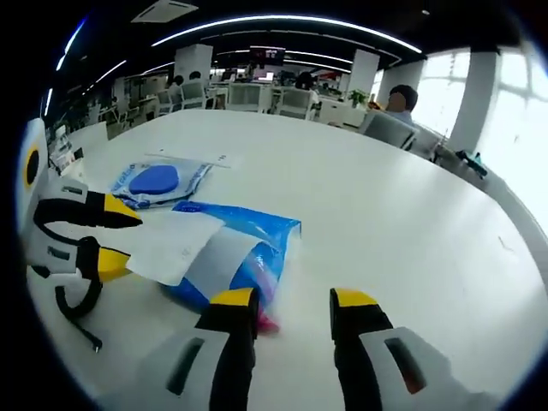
[INFO] sensor-to-pixel (186, 153) distance: 37.7 centimeters
[INFO] sensor-to-pixel (390, 199) distance: 34.9 centimeters
[INFO] sensor-to-pixel (359, 102) distance: 266.4 centimeters
[INFO] sensor-to-pixel (182, 79) distance: 236.7 centimeters
[INFO] sensor-to-pixel (254, 134) distance: 53.1 centimeters
[INFO] sensor-to-pixel (241, 139) distance: 48.7 centimeters
[INFO] pixel (434, 139) camera depth: 166.6 centimeters
[INFO] direct distance pixel (186, 153)–pixel (390, 199): 48.4 centimeters
